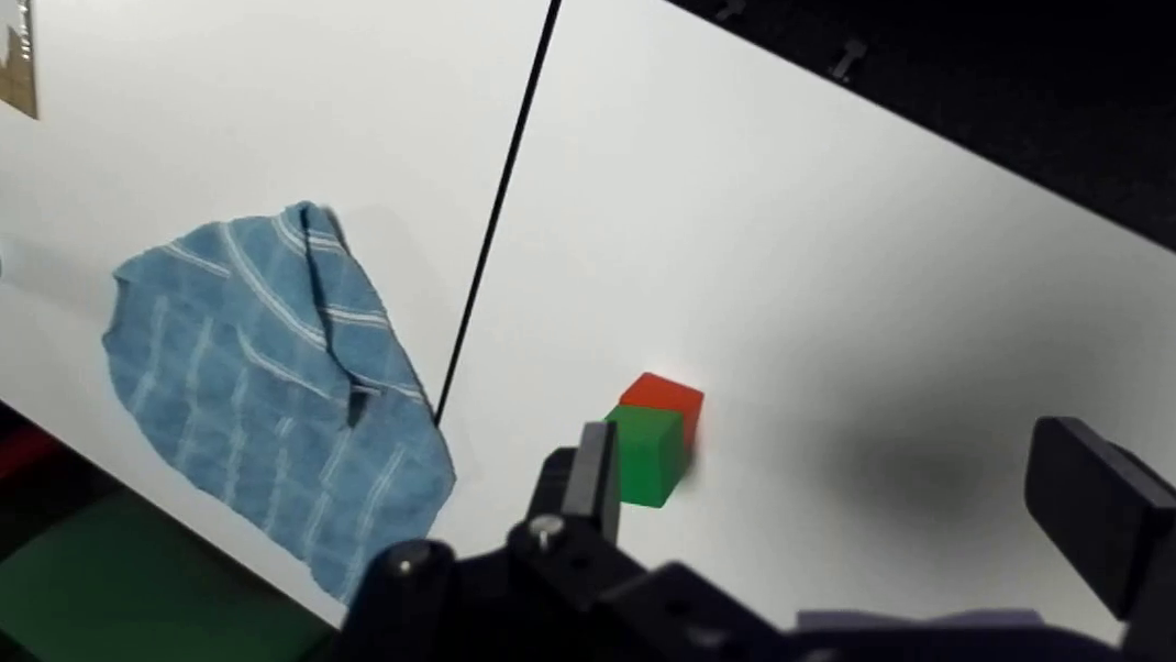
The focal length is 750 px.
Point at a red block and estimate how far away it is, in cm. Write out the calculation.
Pixel: (652, 393)
Opposite edges: (636, 380), (697, 423)
Apparent span = √((697 − 636)² + (423 − 380)²) = 75 px
Real span ≈ 5.5 cm
Distance = focal length × real span / apparent span = 750 × 5.5 / 75 = 55.0 cm
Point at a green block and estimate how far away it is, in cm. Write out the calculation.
Pixel: (652, 459)
Opposite edges: (643, 408), (652, 506)
Apparent span = √((652 − 643)² + (506 − 408)²) = 98 px
Real span ≈ 6.5 cm
Distance = focal length × real span / apparent span = 750 × 6.5 / 98 = 49.7 cm
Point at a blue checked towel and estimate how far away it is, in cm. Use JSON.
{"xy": [217, 379], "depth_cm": 75.2}
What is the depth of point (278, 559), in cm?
84.9
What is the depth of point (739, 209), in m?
0.506
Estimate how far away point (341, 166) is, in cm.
60.8
